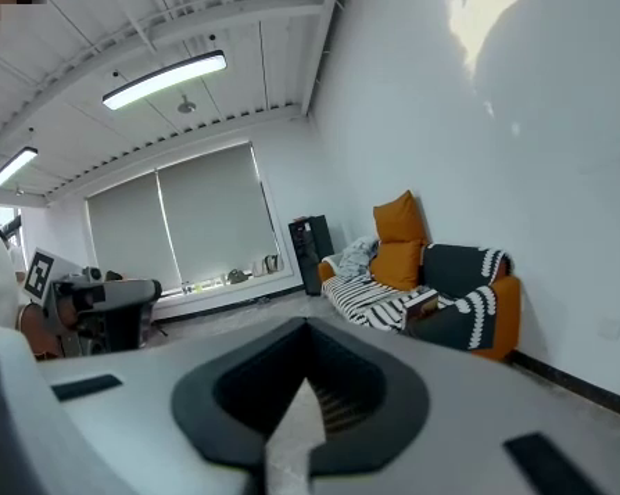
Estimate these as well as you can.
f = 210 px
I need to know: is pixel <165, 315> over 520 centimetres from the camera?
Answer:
no
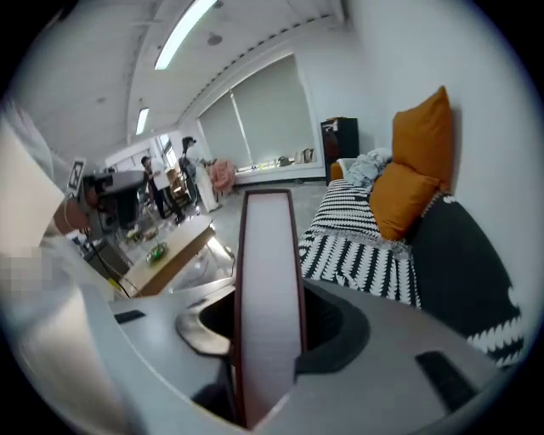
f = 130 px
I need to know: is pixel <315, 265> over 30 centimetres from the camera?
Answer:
yes
